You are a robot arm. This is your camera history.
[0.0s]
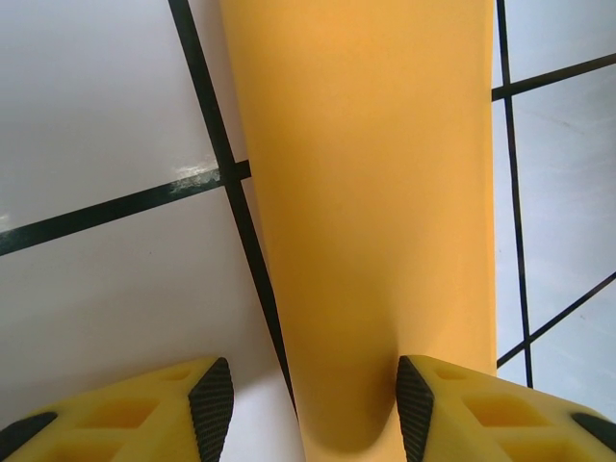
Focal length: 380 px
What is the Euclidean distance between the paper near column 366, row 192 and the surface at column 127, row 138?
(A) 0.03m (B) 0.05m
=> (B) 0.05m
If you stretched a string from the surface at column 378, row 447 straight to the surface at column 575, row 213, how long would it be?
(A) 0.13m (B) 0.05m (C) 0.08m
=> (A) 0.13m
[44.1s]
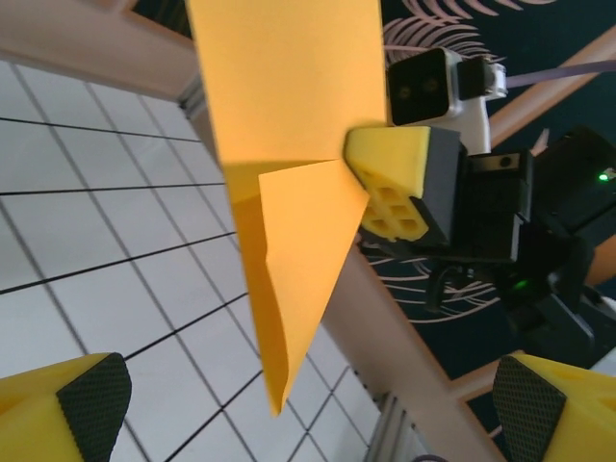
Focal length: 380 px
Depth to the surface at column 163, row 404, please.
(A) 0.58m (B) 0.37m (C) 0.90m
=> (B) 0.37m
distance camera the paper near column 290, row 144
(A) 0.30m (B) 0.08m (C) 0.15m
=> (C) 0.15m
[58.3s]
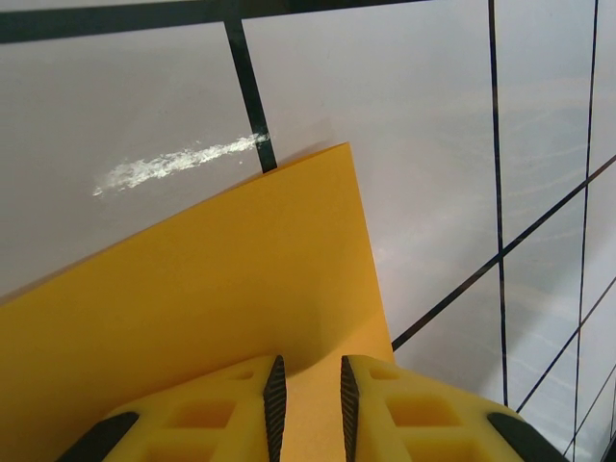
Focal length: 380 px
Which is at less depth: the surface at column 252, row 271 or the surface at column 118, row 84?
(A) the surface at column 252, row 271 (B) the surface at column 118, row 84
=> (B) the surface at column 118, row 84
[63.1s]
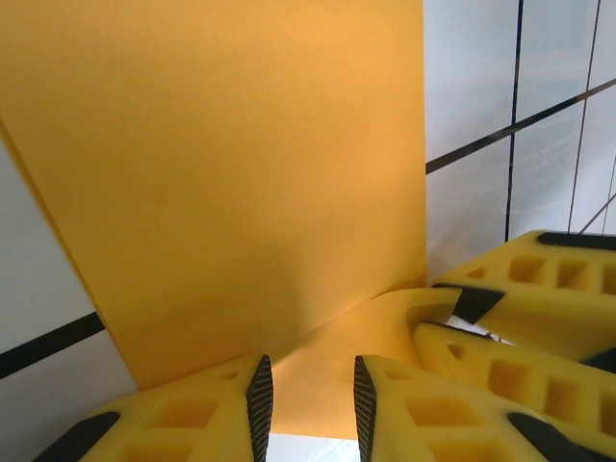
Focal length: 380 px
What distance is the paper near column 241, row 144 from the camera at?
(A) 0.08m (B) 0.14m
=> (A) 0.08m
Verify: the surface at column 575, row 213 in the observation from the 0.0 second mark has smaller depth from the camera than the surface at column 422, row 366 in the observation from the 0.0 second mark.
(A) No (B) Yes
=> (A) No
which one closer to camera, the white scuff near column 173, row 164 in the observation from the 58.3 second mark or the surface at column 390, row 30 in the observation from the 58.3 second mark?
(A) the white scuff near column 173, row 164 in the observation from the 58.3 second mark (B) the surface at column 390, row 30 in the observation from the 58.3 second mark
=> (A) the white scuff near column 173, row 164 in the observation from the 58.3 second mark
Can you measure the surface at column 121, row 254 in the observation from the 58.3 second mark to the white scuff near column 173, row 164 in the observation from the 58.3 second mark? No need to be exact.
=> 0.02m.
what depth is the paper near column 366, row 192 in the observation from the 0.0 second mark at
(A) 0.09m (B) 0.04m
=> (A) 0.09m
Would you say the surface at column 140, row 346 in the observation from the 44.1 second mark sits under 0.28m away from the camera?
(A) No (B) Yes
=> (A) No
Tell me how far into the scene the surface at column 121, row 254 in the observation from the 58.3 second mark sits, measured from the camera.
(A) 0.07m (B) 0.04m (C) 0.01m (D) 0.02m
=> (A) 0.07m
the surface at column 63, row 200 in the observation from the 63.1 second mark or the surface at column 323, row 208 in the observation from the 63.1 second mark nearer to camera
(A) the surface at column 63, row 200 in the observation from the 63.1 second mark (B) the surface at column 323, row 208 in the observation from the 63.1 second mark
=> (A) the surface at column 63, row 200 in the observation from the 63.1 second mark
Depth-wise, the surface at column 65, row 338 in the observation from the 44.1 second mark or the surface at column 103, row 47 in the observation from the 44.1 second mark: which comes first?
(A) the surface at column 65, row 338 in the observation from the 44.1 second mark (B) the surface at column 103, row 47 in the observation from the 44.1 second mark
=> (A) the surface at column 65, row 338 in the observation from the 44.1 second mark
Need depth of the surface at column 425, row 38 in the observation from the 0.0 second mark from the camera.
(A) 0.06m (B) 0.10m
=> (B) 0.10m
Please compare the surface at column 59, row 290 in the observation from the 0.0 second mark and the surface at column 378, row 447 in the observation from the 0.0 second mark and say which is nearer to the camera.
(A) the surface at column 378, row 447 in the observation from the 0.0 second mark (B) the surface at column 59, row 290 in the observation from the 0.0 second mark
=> (B) the surface at column 59, row 290 in the observation from the 0.0 second mark
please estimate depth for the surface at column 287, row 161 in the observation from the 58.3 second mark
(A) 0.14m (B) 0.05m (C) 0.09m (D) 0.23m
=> (C) 0.09m
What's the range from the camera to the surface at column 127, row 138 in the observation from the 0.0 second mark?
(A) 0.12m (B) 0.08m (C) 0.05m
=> (B) 0.08m
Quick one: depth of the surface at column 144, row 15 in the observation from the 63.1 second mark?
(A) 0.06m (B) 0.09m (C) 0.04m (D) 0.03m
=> (A) 0.06m
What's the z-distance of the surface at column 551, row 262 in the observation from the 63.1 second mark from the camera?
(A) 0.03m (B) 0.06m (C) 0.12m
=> (C) 0.12m
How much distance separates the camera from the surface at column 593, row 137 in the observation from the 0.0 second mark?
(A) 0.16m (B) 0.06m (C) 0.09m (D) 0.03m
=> (A) 0.16m
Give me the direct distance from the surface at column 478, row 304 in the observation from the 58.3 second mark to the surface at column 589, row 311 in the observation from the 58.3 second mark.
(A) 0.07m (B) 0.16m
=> (B) 0.16m
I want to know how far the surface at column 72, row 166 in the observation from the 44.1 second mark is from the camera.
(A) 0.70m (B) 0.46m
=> (B) 0.46m
